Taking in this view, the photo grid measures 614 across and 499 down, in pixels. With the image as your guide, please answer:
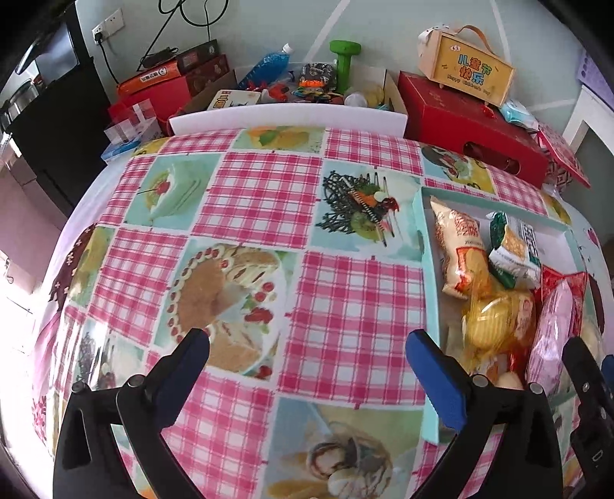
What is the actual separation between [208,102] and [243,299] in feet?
1.580

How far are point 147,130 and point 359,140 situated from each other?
18.62 inches

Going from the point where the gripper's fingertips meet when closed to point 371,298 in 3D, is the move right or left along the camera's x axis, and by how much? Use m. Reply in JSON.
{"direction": "right", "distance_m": 0.055}

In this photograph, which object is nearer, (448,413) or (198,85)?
(448,413)

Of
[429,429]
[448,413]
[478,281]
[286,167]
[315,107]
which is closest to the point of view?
[448,413]

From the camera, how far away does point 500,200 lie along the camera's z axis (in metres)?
0.233

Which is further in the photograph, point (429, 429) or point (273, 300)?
point (273, 300)

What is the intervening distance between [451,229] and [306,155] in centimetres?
18.3

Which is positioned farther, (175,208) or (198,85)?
(198,85)

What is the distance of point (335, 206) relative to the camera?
237mm

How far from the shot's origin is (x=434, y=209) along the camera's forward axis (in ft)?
0.635

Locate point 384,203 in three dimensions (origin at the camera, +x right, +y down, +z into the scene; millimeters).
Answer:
(84, -65, 237)

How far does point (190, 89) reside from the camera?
363mm

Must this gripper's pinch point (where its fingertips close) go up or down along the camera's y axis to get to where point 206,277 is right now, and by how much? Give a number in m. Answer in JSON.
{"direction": "up", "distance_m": 0.022}

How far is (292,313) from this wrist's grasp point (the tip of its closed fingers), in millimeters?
58

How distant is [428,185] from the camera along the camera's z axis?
24.4 centimetres

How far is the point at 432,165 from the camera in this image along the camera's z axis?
0.256 metres

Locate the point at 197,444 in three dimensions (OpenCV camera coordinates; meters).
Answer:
(-0.089, 0.146, 0.135)

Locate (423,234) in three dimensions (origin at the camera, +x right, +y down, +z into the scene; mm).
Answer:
(105, -26, 192)

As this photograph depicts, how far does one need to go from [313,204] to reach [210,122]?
10.11 inches

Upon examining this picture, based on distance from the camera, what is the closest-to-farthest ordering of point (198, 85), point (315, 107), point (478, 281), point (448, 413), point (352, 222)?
point (448, 413) < point (478, 281) < point (352, 222) < point (315, 107) < point (198, 85)

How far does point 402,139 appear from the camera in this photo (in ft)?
0.917

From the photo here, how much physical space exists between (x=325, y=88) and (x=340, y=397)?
1.845ft

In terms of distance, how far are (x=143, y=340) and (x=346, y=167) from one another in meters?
0.282

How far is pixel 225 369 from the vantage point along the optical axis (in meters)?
0.166

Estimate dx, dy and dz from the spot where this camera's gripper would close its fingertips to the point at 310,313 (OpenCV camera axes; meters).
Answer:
(0.004, 0.005, 0.057)

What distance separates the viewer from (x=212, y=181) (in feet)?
0.839
